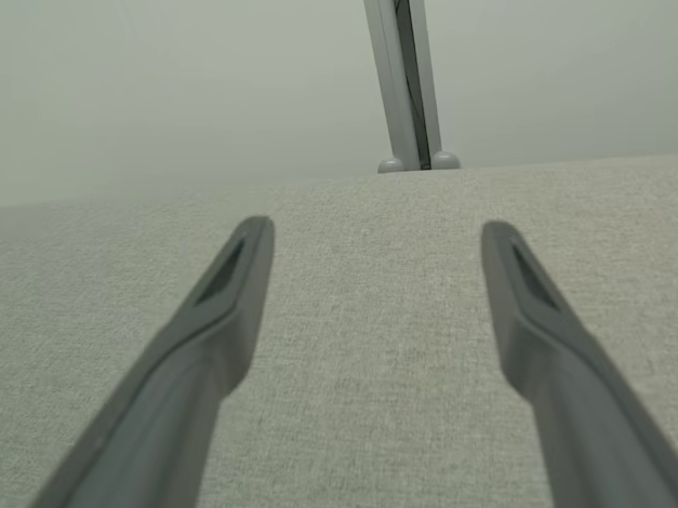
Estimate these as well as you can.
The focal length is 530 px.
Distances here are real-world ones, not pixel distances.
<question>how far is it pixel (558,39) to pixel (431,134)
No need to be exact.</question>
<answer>Around 8 inches.</answer>
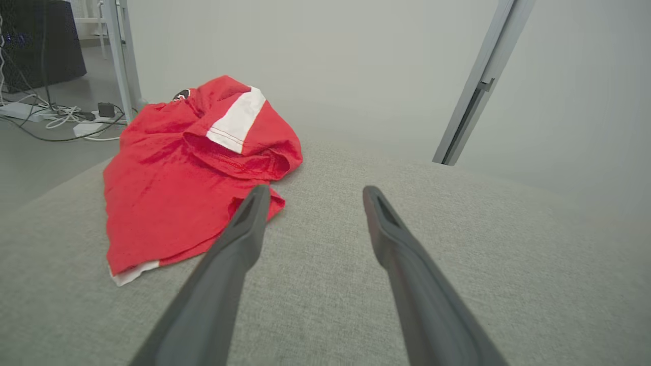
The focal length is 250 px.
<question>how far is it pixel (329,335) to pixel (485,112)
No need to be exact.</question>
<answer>Around 28 inches.</answer>
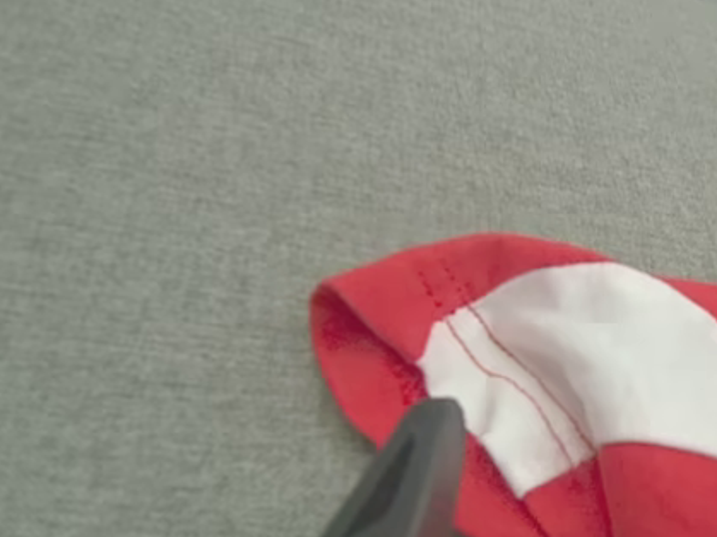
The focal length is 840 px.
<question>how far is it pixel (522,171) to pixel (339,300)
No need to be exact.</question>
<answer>Around 3 inches.</answer>
